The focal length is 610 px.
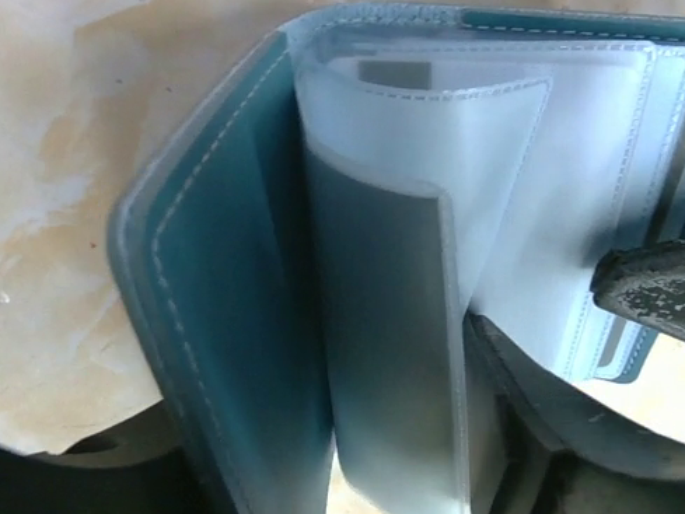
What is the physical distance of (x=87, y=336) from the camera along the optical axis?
0.443 feet

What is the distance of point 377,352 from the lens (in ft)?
0.374

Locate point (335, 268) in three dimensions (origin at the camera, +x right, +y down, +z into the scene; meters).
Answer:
(-0.001, 0.002, 0.110)

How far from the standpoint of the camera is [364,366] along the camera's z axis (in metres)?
0.117

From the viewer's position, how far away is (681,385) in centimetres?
24.4

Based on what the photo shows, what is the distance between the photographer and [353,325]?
0.374ft

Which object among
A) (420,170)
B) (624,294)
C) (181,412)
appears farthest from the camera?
(624,294)

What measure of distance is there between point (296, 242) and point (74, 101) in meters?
0.052

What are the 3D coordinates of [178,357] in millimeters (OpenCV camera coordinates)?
(-17, 11, 66)

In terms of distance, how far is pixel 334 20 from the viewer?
0.355 ft

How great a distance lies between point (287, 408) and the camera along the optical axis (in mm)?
103

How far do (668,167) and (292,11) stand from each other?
8.3 cm

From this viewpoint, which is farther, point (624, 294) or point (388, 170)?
point (624, 294)

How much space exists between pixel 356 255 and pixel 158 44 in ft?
0.193

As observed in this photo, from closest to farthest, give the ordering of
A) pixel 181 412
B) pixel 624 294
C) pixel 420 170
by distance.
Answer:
pixel 181 412
pixel 420 170
pixel 624 294

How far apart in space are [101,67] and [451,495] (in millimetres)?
113

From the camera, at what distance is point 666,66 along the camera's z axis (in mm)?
101

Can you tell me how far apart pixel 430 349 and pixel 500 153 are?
0.123 feet

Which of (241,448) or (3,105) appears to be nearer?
(241,448)

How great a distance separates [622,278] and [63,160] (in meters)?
0.112

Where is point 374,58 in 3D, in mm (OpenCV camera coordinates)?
(5, -32, 97)

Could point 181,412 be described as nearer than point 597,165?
Yes

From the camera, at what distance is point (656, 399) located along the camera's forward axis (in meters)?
0.239
